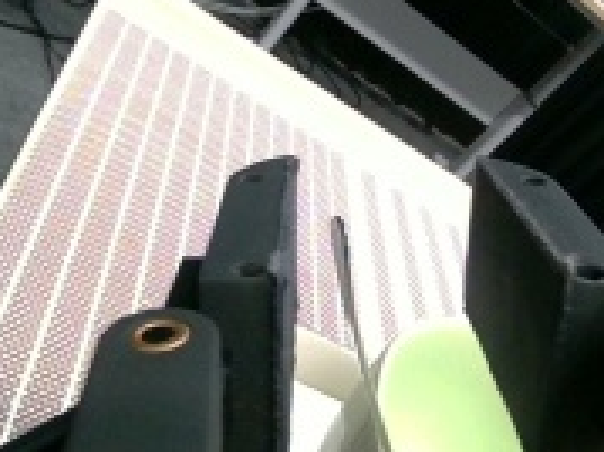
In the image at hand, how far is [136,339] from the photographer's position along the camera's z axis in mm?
67

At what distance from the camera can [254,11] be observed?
7.035ft

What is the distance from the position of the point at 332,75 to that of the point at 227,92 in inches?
80.22

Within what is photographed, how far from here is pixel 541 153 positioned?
2.605 meters

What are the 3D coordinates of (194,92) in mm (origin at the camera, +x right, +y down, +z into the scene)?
(-54, -68, 368)

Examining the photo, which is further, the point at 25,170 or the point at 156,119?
the point at 156,119

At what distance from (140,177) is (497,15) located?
2112mm

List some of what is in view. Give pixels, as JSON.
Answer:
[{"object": "thin spoon", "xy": [349, 285]}]

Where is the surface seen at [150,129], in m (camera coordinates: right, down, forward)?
(-0.067, -0.043, 0.324)

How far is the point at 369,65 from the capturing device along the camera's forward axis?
251.3cm

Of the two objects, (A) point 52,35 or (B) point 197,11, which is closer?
(B) point 197,11

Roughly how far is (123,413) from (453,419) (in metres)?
0.195

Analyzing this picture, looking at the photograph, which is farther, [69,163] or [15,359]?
[69,163]

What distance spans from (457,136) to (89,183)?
2.494m

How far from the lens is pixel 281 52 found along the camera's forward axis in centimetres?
224.2

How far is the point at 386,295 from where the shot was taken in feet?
1.172

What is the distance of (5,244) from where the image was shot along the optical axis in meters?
0.232

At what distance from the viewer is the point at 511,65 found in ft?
7.531
